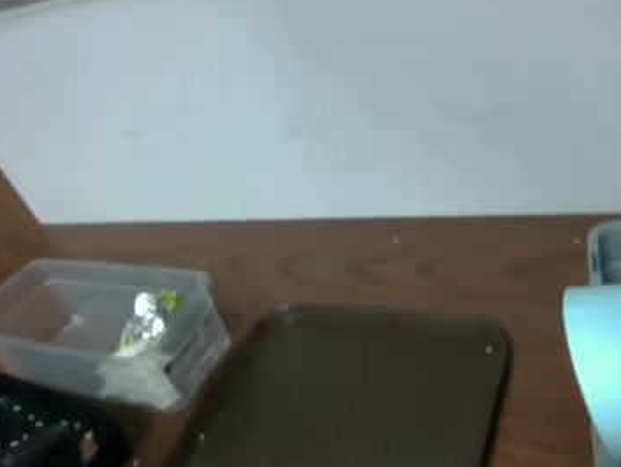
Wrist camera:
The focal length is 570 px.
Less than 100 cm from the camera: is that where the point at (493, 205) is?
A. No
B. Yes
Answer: B.
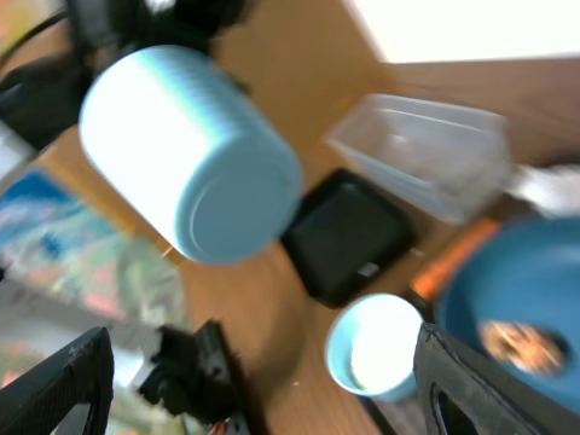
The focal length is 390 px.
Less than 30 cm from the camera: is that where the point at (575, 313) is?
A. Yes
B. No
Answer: B.
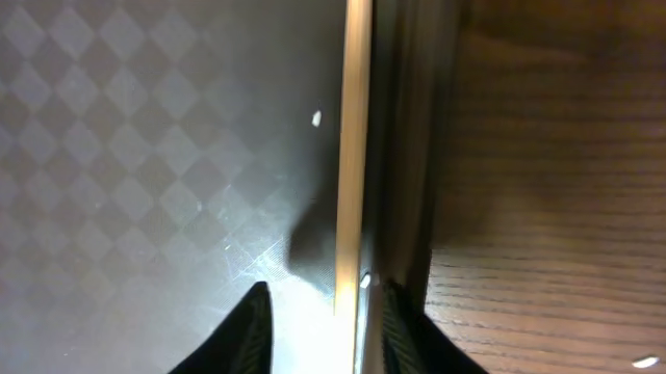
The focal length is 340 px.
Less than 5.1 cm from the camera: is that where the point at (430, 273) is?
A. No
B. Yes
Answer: A.
